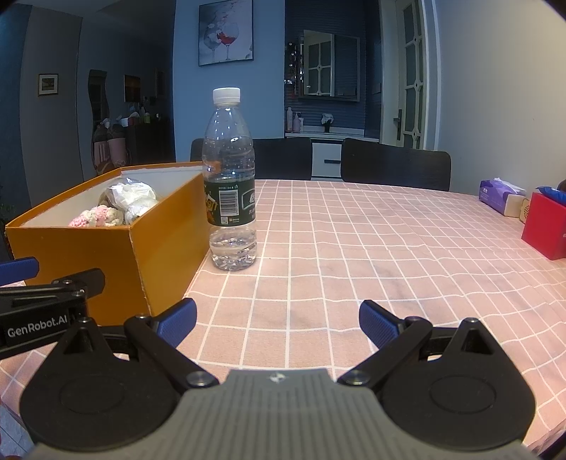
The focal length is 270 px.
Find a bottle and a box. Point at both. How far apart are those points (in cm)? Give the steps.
Bottle: at (229, 159), depth ≈ 28.3 cm
Box: at (150, 259), depth ≈ 21.3 cm
Difference in the image plane ≈ 12.1 cm
Depth difference = 28.3 - 21.3 = 7.0 cm
Total distance = √(difference in the image plane² + depth difference²) = √(12.1² + 7.0²) = 14.0 cm
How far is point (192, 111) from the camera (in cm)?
188.6
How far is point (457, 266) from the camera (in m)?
0.35
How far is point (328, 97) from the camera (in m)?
2.28
